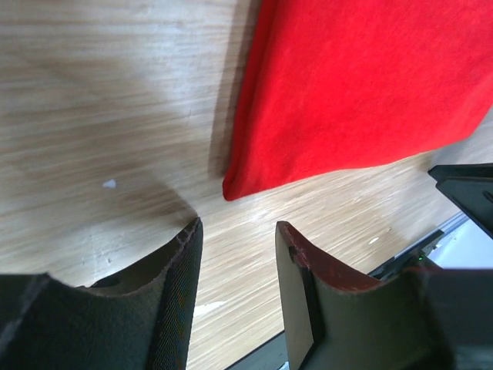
the red cloth at pixel (x=357, y=84) left-right offset relative to the gripper:
5.6 cm to the right
the red cloth at pixel (x=357, y=84) approach depth from the gripper tips:
4.8 cm
